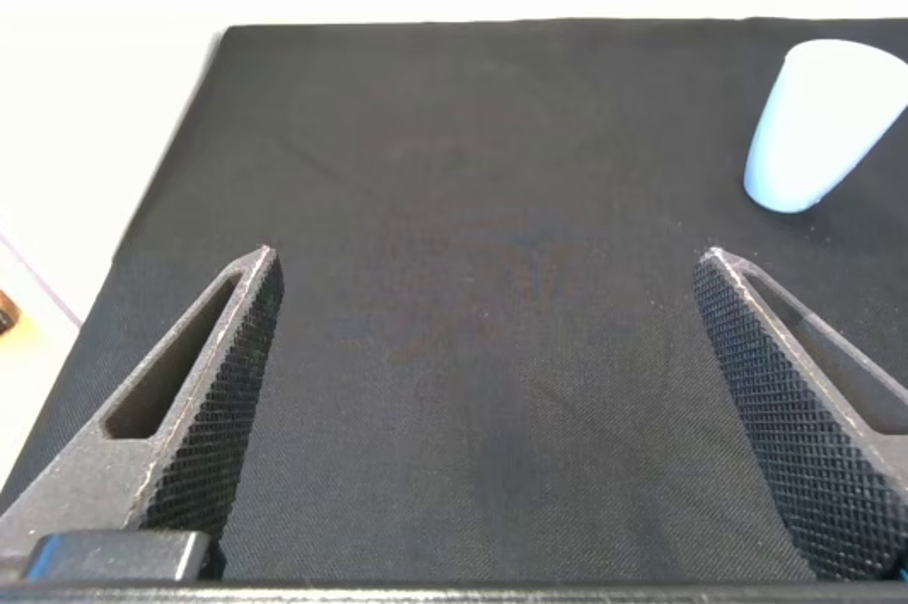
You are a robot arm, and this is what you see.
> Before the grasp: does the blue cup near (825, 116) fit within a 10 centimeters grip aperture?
yep
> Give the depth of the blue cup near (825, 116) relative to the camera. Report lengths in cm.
about 34.2 centimeters
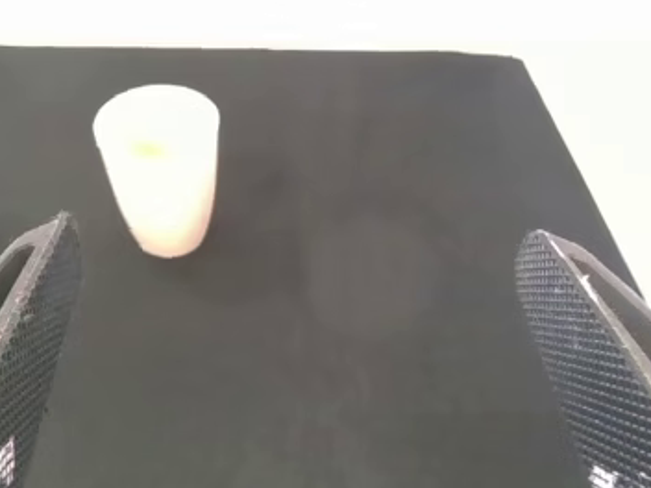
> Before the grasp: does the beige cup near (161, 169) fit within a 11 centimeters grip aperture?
yep
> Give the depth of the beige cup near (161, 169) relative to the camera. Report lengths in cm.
about 37.1 centimeters
